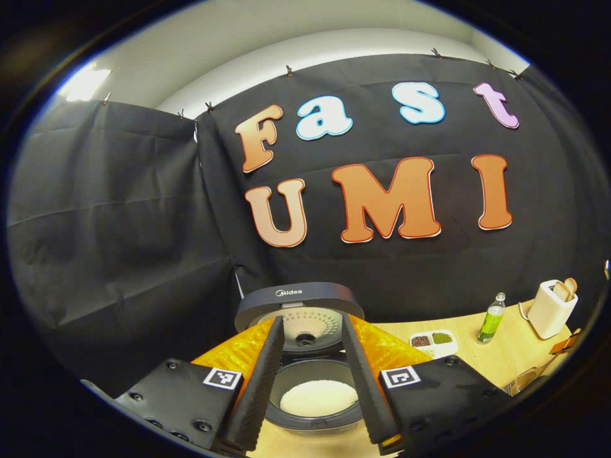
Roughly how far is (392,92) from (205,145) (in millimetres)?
1108

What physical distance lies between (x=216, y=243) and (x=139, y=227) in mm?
495

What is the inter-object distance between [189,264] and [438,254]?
41.98 inches

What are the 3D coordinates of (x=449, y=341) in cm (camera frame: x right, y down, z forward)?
(46.6, 41.3, 43.7)

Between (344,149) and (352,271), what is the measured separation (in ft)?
1.805

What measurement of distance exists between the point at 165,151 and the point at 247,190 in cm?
55.6

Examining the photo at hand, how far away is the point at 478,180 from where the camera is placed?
48.9cm

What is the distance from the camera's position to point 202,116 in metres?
1.086

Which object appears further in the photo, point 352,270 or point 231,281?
point 231,281

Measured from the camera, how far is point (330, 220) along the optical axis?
0.798m

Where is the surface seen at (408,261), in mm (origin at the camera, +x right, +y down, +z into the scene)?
(377, 135, 665)

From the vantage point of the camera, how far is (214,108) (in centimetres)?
108.1

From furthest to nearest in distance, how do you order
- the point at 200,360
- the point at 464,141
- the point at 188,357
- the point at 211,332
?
the point at 211,332, the point at 188,357, the point at 464,141, the point at 200,360

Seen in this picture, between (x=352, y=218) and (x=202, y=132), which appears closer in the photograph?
(x=352, y=218)

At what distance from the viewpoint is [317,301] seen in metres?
0.269

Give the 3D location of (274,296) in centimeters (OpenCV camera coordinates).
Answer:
(-4.6, 11.3, 28.3)

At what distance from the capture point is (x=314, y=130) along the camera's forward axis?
76.7 centimetres

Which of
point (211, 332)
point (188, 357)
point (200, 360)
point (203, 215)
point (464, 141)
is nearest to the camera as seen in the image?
point (200, 360)

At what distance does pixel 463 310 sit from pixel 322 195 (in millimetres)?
775

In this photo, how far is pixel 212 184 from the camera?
3.629 ft

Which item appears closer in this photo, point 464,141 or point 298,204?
point 464,141

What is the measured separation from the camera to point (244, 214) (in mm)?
1115

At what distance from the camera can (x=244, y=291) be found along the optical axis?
3.825ft
